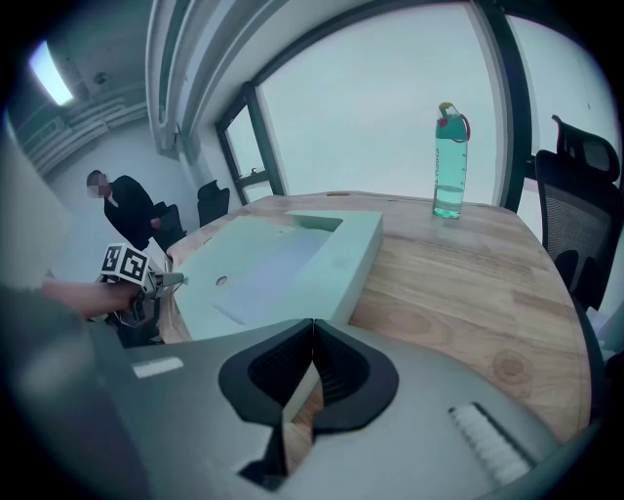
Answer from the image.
Input: What depth would a depth sensor at the camera report for point [336, 249] in cm?
Output: 18.9
Input: What depth would a depth sensor at the camera report for point [289, 157] in cm?
Output: 113.3
Input: What depth would a depth sensor at the camera report for point [386, 146] in cm?
Output: 66.1
Input: What depth would a depth sensor at the camera report for point [304, 153] in cm?
Output: 101.5
Input: What depth would a depth sensor at the camera report for point [432, 337] in cm?
Output: 11.8
Input: What depth would a depth sensor at the camera report for point [355, 276] in cm?
Output: 15.5
